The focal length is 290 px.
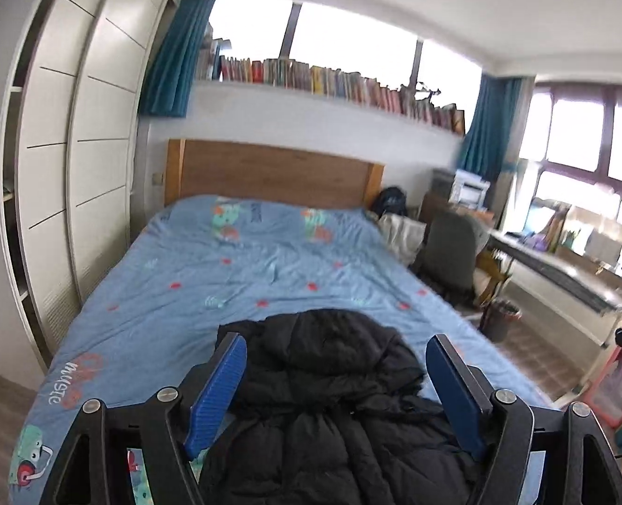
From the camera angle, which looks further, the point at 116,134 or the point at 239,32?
the point at 239,32

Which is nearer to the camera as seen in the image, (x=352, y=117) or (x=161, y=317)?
(x=161, y=317)

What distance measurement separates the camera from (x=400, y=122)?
6.700 ft

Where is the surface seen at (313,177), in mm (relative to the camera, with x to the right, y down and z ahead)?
(11, -545, 2044)

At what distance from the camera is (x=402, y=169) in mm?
2183

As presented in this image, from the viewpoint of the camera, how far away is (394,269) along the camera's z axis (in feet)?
4.942

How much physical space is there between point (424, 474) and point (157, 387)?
1.990 ft

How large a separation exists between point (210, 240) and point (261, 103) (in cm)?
108.3

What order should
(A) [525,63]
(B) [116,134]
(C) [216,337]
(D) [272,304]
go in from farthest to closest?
(A) [525,63], (B) [116,134], (D) [272,304], (C) [216,337]

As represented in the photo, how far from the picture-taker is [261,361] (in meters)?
0.626

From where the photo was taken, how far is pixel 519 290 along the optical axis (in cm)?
189.2

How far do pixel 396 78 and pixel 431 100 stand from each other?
0.360m

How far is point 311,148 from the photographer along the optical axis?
201.0 cm

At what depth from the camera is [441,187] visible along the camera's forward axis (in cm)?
213.1

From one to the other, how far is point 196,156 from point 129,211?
70.3 centimetres

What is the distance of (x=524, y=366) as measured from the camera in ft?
4.872

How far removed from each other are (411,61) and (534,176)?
4.990 feet

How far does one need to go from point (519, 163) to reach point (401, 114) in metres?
1.150

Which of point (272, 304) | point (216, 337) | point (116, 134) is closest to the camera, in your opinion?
point (216, 337)

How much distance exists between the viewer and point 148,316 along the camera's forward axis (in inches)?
31.18

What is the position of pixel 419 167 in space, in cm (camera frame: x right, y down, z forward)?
(89.5, -71.9, 220.2)

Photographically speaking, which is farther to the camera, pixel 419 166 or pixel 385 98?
pixel 419 166

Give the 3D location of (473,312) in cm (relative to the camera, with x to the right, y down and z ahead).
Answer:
(138.8, 51.6, 213.2)
